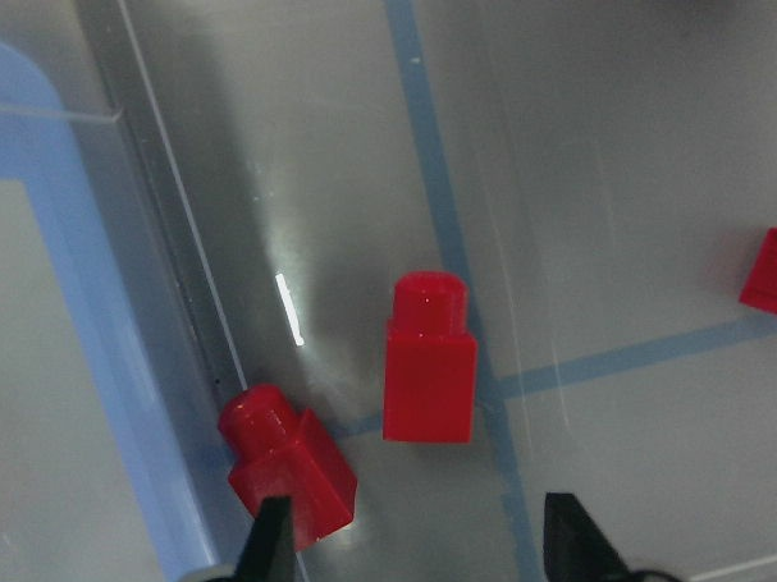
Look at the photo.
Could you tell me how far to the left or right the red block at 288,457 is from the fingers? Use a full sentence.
To line the gripper up with the red block at 288,457, it needs to move 4cm left.
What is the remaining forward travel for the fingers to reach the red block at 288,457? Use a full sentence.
Counting only the direction the gripper points, the red block at 288,457 is ahead of the jaw tips by 5cm.
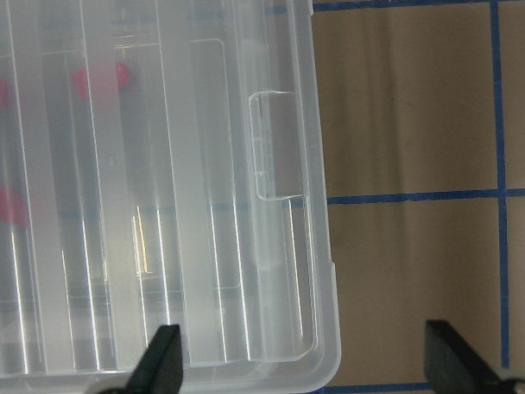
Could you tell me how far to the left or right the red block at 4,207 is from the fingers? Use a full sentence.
To line the gripper up with the red block at 4,207, it needs to move 26cm left.
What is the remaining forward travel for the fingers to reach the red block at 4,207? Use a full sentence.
Counting only the direction the gripper points, the red block at 4,207 is ahead of the jaw tips by 21cm.
